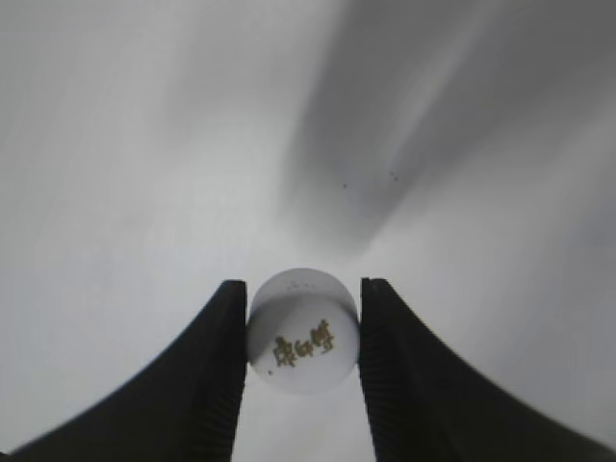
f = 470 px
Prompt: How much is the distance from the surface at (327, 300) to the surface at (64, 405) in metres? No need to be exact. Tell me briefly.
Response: roughly 0.18 metres

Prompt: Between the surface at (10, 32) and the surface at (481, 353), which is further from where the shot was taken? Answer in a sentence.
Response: It would be the surface at (481, 353).

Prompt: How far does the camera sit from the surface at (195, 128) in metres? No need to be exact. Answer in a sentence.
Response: I'd estimate 0.15 metres.

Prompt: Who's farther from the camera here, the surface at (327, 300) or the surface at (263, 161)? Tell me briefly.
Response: the surface at (263, 161)

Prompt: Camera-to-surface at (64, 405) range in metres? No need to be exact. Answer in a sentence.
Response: The surface at (64, 405) sits about 0.23 metres away.

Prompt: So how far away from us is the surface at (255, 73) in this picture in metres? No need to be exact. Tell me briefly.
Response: Looks like 0.14 metres.

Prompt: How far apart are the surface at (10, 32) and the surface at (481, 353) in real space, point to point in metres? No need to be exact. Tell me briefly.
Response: roughly 0.19 metres

